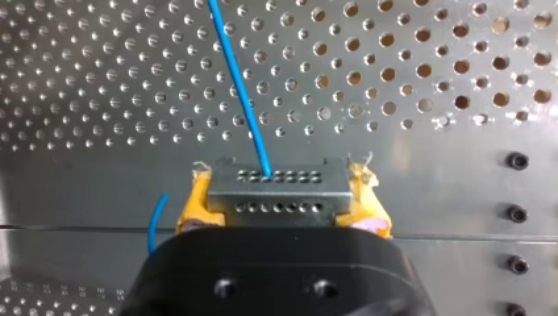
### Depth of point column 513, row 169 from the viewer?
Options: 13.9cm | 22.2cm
22.2cm

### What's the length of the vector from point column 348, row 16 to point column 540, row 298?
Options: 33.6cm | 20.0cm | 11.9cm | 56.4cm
20.0cm

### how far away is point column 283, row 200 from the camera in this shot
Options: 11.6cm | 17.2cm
11.6cm

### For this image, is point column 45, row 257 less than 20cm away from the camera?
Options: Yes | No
No

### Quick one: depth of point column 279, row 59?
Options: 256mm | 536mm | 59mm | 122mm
256mm

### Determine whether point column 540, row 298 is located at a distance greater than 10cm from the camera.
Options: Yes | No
Yes

